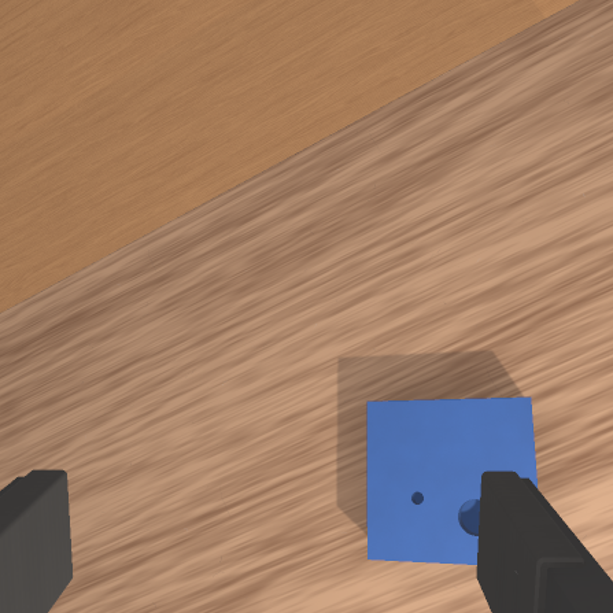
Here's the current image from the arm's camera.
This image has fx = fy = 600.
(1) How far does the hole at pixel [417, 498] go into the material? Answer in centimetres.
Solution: 1.4
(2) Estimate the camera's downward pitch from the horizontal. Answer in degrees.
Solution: 65
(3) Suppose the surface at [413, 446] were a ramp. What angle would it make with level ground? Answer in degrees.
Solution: 0
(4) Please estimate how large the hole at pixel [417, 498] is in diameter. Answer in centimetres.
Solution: 1.0
